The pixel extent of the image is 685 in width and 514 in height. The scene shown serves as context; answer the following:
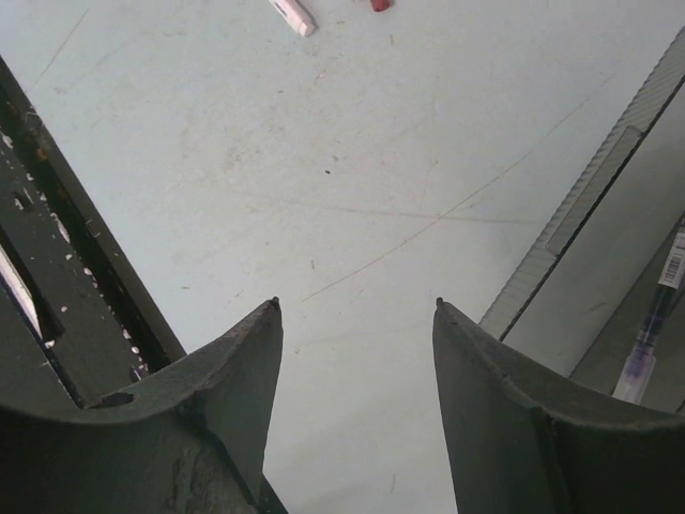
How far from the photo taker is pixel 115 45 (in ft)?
1.097

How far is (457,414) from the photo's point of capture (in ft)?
0.368

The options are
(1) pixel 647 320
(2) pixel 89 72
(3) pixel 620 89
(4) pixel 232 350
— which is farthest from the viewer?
(2) pixel 89 72

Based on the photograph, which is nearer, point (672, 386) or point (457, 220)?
point (672, 386)

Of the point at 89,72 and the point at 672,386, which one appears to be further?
the point at 89,72

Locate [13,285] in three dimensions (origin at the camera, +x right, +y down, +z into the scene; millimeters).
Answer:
(-243, 21, 349)

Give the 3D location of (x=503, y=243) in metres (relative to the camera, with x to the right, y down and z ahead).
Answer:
(0.112, -0.009, 0.316)

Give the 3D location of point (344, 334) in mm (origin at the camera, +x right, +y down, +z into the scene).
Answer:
(1, 55, 331)

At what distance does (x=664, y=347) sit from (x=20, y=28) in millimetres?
472

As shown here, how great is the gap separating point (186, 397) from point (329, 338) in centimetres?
25.9

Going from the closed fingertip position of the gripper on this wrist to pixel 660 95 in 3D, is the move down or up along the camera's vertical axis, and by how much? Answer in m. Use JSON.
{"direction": "up", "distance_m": 0.095}

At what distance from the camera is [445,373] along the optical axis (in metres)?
0.126

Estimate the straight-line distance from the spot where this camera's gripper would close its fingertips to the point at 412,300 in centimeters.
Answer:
18.2

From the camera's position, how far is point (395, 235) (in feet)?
1.061

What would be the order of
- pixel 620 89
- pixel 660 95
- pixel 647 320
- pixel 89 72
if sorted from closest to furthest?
1. pixel 660 95
2. pixel 647 320
3. pixel 620 89
4. pixel 89 72

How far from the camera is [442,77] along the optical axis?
314 millimetres

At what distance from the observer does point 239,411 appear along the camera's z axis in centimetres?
9.7

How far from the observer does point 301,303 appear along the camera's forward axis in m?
0.333

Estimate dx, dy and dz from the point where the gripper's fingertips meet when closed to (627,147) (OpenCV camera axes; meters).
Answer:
(0.129, -0.068, 0.060)

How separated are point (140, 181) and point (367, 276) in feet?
0.583

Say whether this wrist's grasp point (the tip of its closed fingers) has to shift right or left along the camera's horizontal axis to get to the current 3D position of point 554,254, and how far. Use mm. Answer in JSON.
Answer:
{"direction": "right", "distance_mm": 96}

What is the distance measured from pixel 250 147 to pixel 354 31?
0.353 feet

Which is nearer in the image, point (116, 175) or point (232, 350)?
point (232, 350)

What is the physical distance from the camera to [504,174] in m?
0.314

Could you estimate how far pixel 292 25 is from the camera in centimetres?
31.6

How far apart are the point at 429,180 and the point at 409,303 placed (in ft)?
0.286

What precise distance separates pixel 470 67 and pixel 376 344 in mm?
203
